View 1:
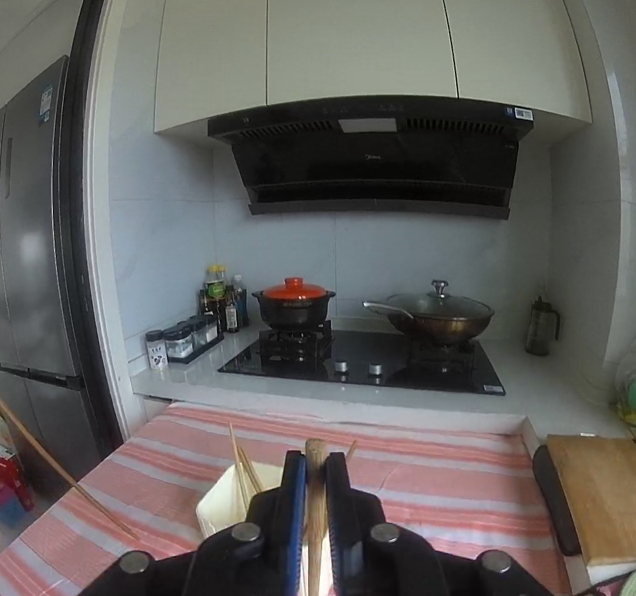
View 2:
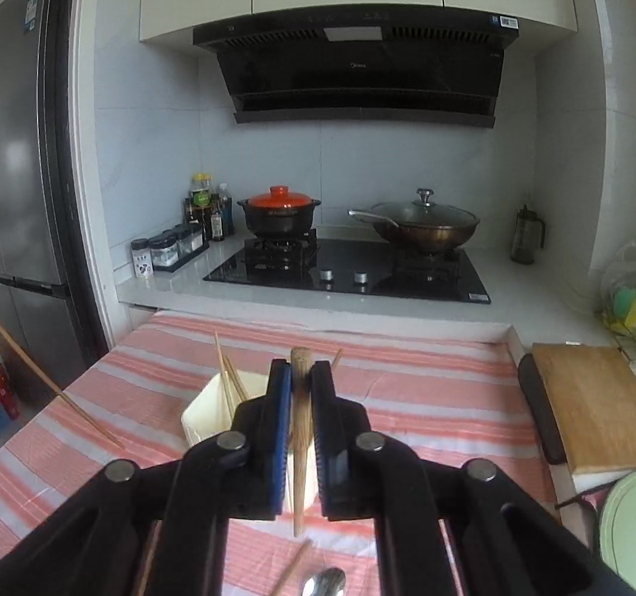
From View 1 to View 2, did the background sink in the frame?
no
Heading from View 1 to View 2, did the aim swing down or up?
down
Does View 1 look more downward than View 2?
no
